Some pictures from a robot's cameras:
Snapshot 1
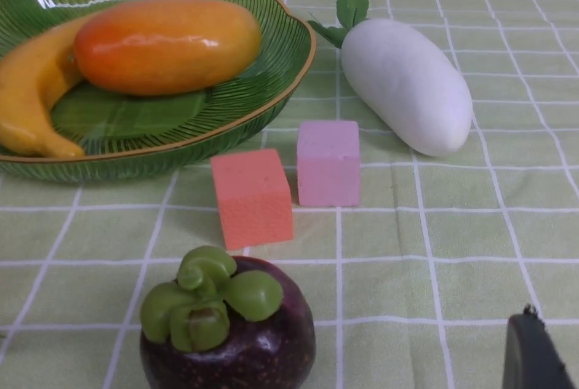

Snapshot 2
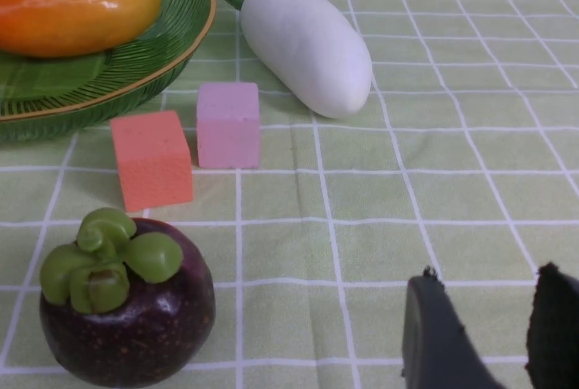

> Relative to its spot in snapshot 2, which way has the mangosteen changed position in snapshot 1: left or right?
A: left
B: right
B
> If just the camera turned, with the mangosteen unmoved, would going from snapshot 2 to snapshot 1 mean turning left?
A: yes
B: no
A
